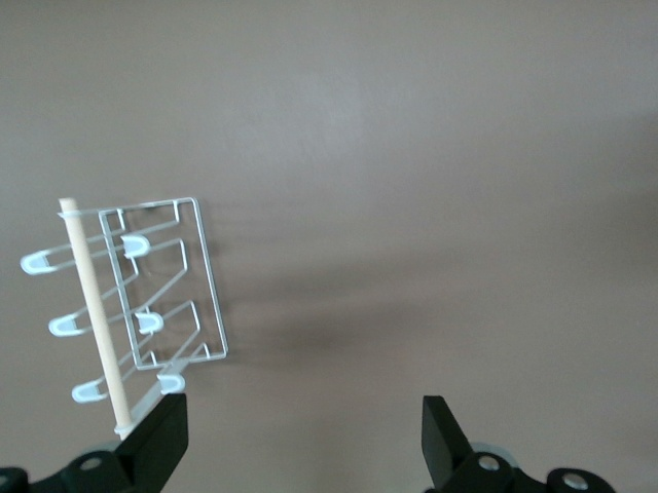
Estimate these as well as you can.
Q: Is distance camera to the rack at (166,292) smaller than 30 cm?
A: No.
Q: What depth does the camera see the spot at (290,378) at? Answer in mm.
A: It's 581 mm away.
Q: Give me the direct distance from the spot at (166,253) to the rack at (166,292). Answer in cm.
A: Estimated: 5.6 cm.
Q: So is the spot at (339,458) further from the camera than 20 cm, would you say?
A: Yes.
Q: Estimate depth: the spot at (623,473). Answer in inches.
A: The spot at (623,473) sits about 24.1 in away.
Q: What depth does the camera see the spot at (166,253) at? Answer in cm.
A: Close to 54.5 cm.
